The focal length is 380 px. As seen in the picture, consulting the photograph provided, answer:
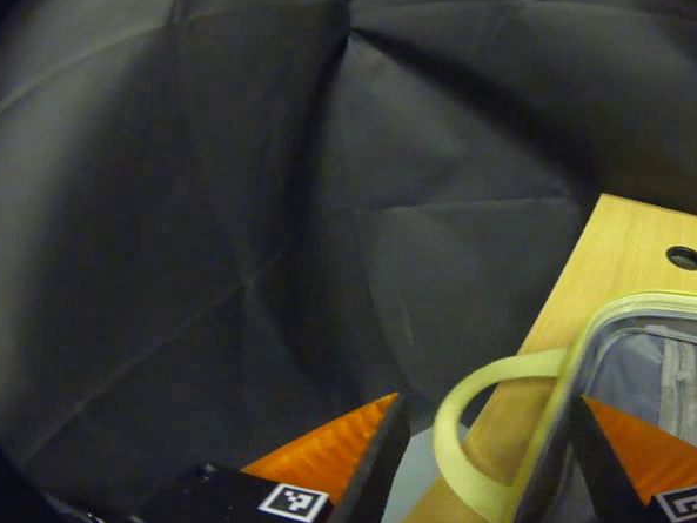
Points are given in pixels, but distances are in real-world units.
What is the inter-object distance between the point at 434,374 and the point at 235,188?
569 millimetres

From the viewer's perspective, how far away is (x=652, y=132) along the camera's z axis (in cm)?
35.1

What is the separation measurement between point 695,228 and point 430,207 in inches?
17.15

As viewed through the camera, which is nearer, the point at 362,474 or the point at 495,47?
the point at 362,474

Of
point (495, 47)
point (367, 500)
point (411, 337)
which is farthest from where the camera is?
point (411, 337)

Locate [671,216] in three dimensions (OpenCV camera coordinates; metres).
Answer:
(0.484, -0.079, 0.414)

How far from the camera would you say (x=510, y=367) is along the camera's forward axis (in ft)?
0.781

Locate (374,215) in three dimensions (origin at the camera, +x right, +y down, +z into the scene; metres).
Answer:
(0.042, -0.087, 0.637)

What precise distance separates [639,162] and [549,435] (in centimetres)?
47.6

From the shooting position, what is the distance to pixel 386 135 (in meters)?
0.573

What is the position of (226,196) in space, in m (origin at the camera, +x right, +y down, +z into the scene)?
(-0.171, -0.093, 0.487)

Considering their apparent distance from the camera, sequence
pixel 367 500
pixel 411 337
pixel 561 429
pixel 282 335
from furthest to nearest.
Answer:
pixel 411 337
pixel 282 335
pixel 561 429
pixel 367 500

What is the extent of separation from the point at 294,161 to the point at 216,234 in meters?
0.171

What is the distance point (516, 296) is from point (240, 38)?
0.660 metres

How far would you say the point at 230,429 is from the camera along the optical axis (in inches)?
22.17

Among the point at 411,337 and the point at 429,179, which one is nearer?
the point at 429,179

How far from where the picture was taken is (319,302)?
2.189 feet

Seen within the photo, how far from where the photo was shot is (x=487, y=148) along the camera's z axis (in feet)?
1.757

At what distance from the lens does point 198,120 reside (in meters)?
0.415

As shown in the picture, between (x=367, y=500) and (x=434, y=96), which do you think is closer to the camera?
(x=367, y=500)

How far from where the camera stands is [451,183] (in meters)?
0.583

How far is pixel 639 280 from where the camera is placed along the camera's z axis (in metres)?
0.333
